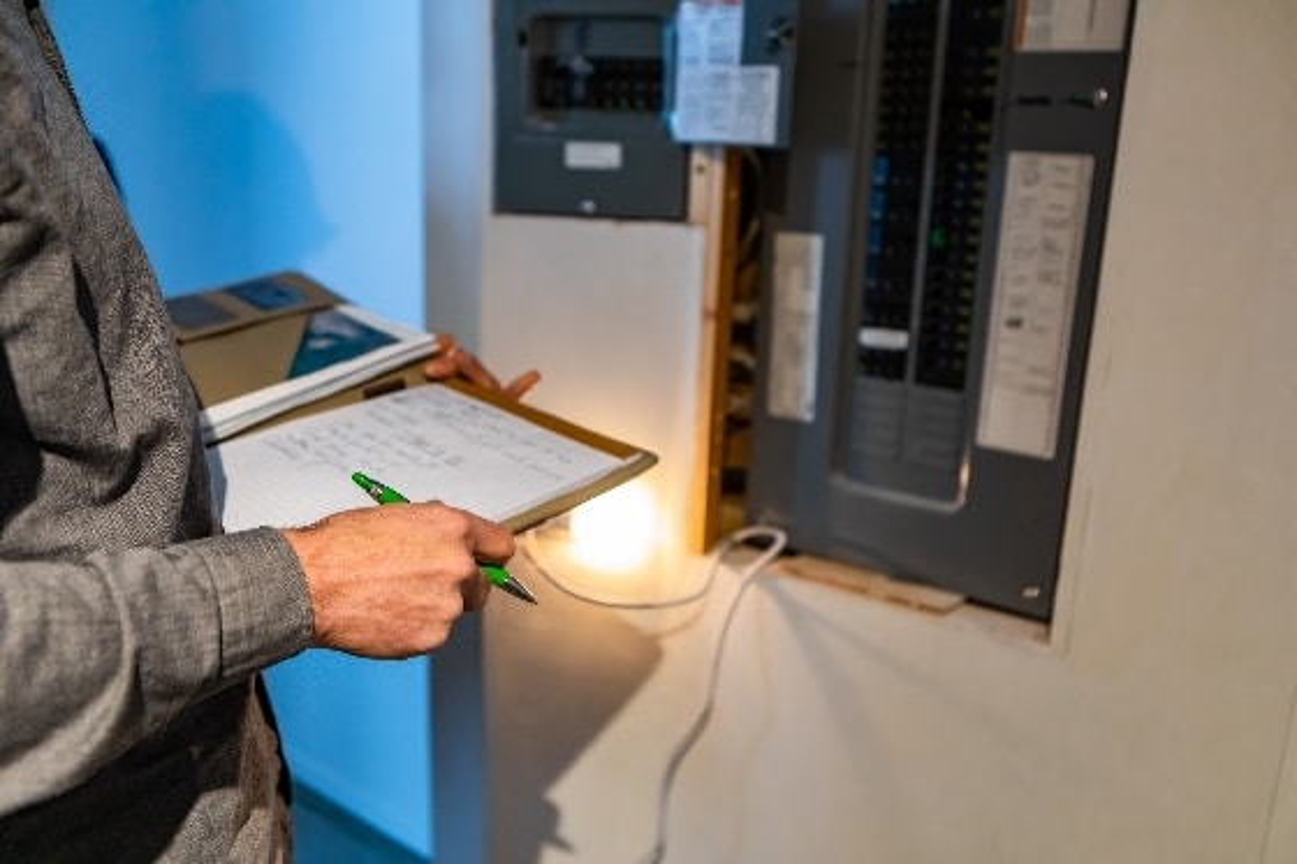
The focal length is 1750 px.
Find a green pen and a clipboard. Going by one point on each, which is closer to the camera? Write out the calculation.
Green pen: pixel (487, 568), depth ≈ 102.5 cm
Clipboard: pixel (422, 457), depth ≈ 118.7 cm
Depths: 102.5 < 118.7
Closer to the camera: green pen
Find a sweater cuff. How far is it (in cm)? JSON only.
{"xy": [258, 601], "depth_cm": 92.5}
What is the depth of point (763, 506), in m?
1.531
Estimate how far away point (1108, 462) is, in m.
1.293
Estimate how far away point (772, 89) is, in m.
1.381
